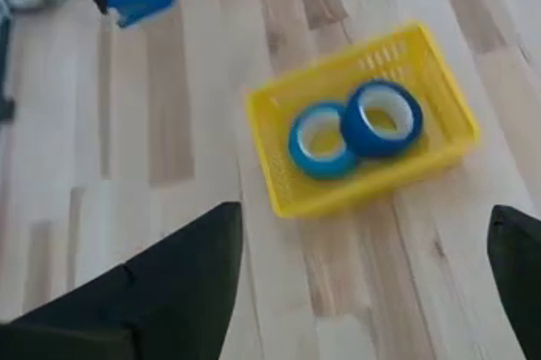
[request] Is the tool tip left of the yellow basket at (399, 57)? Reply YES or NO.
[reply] YES
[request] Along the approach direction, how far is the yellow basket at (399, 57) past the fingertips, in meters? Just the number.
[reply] 0.307
